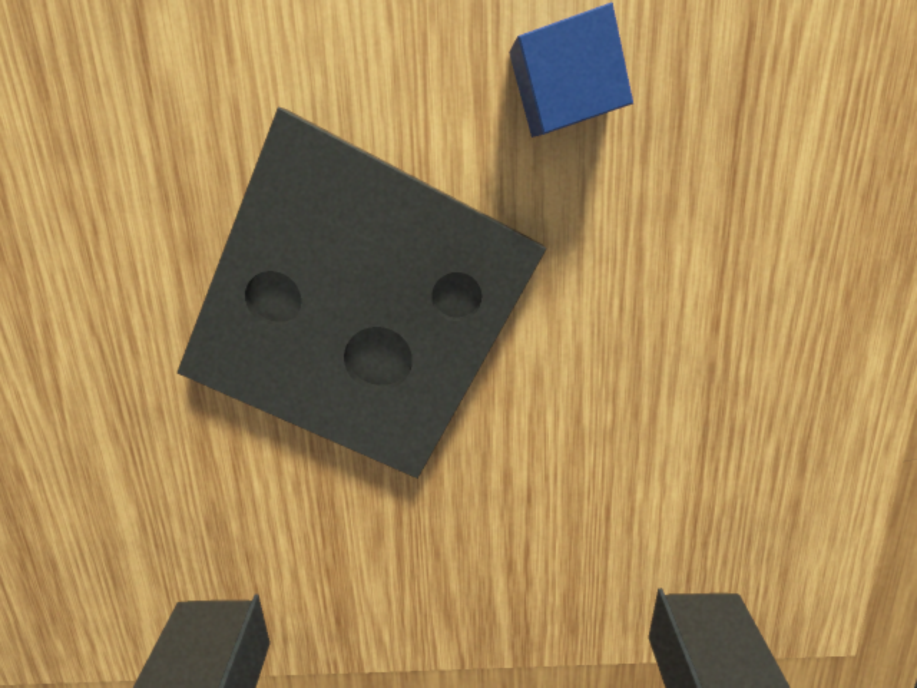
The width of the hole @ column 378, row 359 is 1.0 inches.
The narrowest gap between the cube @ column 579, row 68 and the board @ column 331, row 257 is 1.2 inches.
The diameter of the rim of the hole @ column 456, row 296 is 0.7 inches.
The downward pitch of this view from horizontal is 71°.
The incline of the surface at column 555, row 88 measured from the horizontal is 0°.
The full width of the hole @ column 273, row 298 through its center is 0.8 inches.
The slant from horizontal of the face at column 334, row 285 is 0°.
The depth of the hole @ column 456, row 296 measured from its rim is 0.2 inches.
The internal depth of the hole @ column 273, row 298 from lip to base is 0.2 inches.
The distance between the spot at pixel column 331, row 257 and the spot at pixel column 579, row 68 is 3.8 inches.
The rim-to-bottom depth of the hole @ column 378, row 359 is 0.2 inches.
